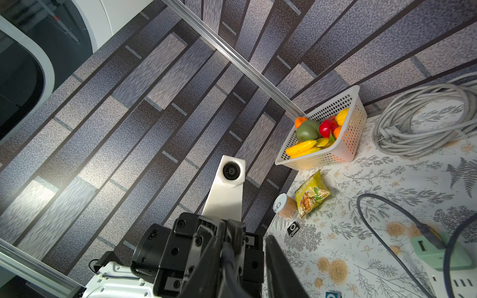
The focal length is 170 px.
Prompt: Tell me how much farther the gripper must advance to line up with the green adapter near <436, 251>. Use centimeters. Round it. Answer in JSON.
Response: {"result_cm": 7}

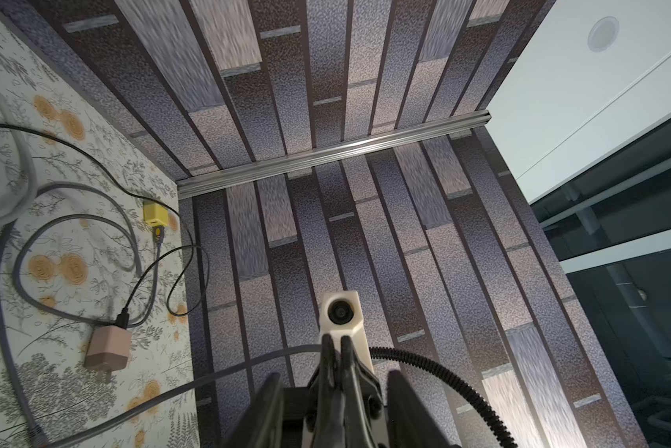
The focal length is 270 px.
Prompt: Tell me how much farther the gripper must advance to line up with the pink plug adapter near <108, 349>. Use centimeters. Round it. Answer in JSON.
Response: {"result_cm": 17}

